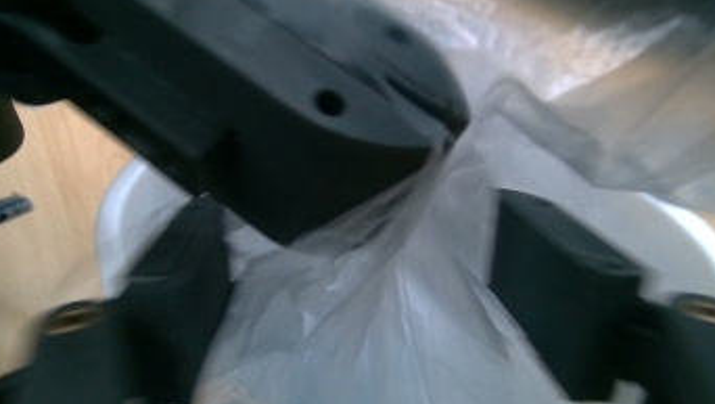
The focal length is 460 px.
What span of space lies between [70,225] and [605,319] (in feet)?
1.061

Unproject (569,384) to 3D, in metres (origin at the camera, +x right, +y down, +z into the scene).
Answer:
(0.045, 0.039, 0.101)

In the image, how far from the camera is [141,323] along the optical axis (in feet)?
0.262

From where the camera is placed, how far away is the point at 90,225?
0.986 feet

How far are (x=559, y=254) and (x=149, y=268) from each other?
84mm

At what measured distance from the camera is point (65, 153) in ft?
1.136

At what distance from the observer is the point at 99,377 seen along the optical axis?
0.213 feet

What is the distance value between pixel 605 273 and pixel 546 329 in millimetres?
23

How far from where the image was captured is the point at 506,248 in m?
0.118

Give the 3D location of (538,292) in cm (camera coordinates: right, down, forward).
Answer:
(4.1, 2.0, 10.6)

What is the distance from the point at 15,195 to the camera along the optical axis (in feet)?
1.039

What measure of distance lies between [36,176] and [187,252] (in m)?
0.320

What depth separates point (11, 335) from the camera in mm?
249

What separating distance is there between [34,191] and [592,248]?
0.364 meters

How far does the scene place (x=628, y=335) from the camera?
0.092 m

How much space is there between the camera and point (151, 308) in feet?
0.259

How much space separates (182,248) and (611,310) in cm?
8.6

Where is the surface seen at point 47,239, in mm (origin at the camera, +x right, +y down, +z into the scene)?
(-210, 26, 292)
